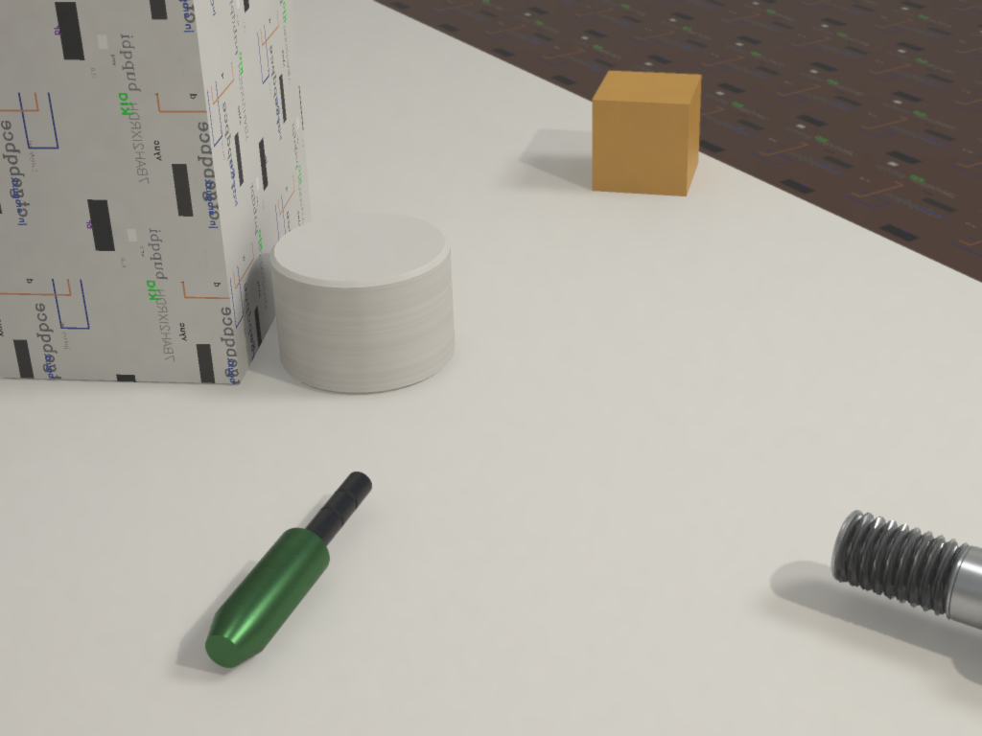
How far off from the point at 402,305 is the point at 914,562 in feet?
0.500

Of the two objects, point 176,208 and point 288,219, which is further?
point 288,219

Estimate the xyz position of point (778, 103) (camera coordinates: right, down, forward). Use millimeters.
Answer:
(487, -448, 2610)

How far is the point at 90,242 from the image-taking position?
0.400 metres

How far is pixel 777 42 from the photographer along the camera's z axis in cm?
292.7

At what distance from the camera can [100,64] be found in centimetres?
37.6

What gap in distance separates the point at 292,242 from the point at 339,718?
0.159 meters

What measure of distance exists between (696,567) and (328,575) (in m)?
0.081

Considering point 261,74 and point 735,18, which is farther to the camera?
point 735,18

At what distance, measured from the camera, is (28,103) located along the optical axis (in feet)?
1.257

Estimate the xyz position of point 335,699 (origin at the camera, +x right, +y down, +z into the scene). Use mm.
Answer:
(-30, 65, 301)

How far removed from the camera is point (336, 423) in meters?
0.396

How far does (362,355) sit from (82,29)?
10.6cm

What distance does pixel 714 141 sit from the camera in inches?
96.76

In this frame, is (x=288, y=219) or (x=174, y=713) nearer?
(x=174, y=713)

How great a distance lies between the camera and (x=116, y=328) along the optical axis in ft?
1.349

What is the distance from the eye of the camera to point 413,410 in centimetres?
40.1
